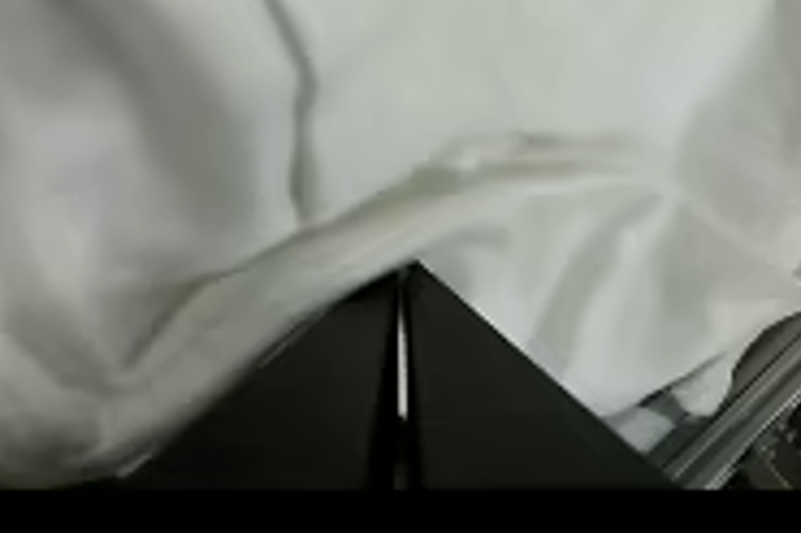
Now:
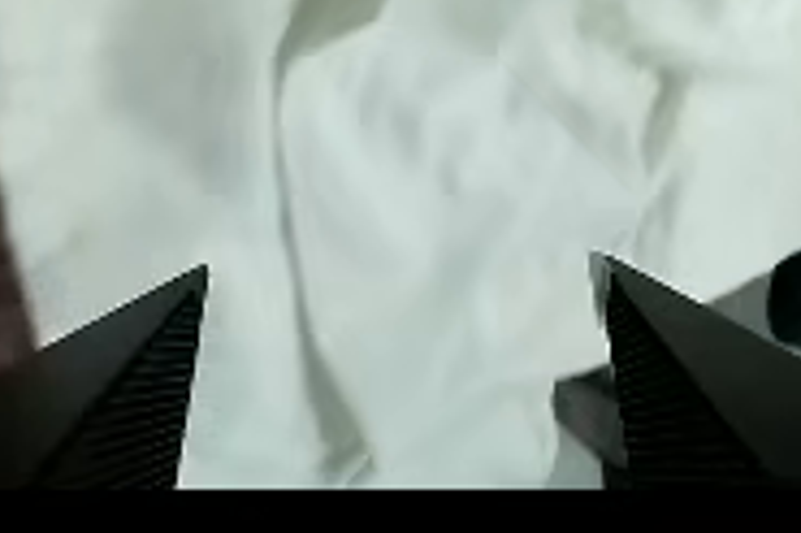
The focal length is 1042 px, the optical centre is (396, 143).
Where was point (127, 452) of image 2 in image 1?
on the gripper
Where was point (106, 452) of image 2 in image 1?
on the gripper
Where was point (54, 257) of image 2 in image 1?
out of view
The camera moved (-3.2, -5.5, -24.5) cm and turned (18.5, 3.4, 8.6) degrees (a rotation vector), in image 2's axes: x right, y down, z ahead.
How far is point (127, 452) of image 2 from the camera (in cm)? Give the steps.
Same point in image 1: it moves with the camera, so can't triangulate
Estimated depth ≈ 10.9 cm
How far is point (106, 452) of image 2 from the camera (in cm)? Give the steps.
Same point in image 1: it moves with the camera, so can't triangulate
Estimated depth ≈ 10.7 cm
